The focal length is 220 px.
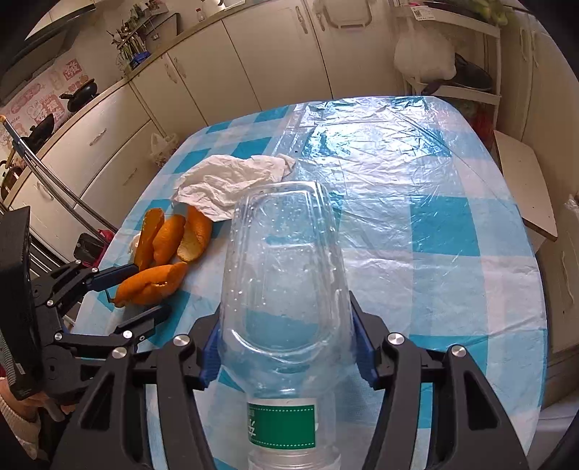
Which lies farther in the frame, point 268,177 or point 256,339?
point 268,177

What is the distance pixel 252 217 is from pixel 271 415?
0.303 ft

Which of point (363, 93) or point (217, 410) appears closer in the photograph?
point (217, 410)

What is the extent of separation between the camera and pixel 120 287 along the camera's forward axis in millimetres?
160

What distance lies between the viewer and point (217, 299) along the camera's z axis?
0.168 metres

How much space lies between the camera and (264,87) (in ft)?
2.962

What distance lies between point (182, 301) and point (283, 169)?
0.535ft

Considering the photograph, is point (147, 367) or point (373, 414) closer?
point (147, 367)

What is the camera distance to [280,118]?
318mm

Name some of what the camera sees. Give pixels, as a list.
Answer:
- clear plastic bottle (285, 282)

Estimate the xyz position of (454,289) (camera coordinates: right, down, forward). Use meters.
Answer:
(0.110, 0.032, 0.116)

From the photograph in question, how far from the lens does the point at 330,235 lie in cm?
10.7

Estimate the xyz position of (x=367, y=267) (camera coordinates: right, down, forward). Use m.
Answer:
(0.055, 0.018, 0.148)

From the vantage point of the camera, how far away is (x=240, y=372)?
77 mm

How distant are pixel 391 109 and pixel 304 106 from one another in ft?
0.471

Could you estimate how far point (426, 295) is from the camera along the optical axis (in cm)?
12.2

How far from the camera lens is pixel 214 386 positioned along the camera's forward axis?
126 mm

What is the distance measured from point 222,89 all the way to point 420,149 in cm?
113.8
